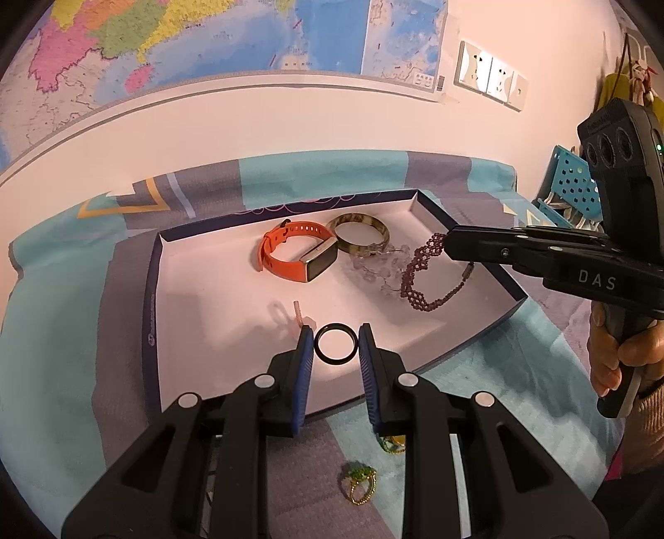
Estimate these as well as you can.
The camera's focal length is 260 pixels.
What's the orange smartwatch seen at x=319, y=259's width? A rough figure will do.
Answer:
7 cm
